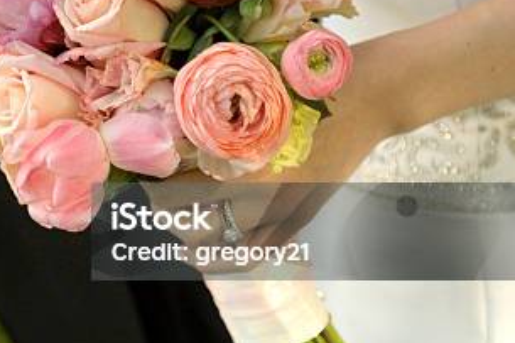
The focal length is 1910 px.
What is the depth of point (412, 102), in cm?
114.7
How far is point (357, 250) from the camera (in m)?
1.291
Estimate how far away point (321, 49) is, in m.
1.016
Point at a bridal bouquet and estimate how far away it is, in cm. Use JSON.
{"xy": [159, 59], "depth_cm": 104.2}
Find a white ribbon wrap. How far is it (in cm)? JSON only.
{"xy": [269, 311], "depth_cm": 113.9}
